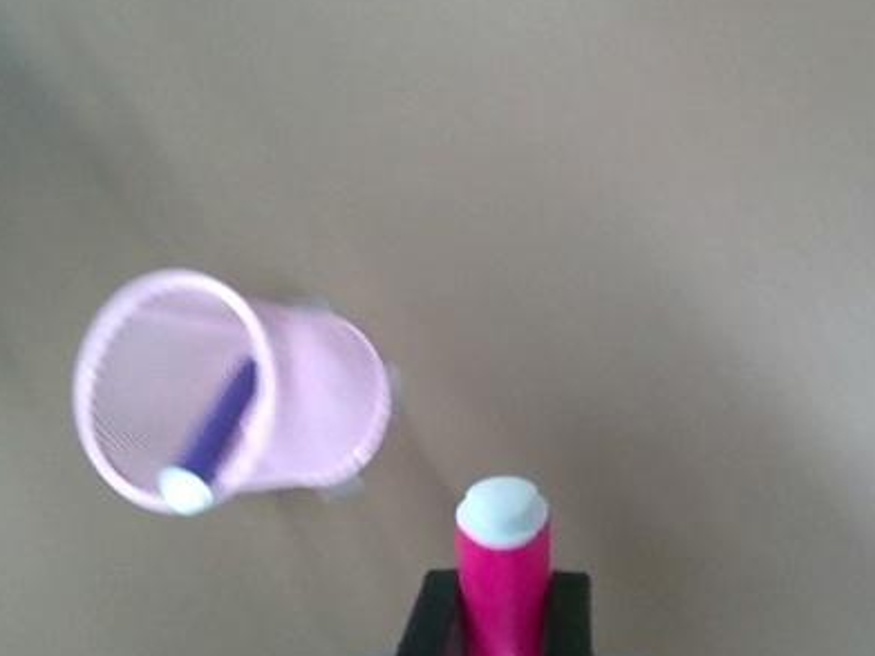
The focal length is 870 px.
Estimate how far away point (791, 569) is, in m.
0.352
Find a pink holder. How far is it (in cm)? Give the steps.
Pixel: (171, 339)
Opposite edges: (78, 364), (377, 448)
Span in the image = √((377 − 78)² + (448 − 364)²) = 311 px
Actual span ≈ 13.1 cm
Distance = focal length × actual span ÷ span in the image = 870 × 13.1 ÷ 311 = 36.6 cm
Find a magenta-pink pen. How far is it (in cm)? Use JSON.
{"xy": [504, 525], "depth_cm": 13.7}
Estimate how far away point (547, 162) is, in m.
0.402
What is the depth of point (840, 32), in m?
0.372
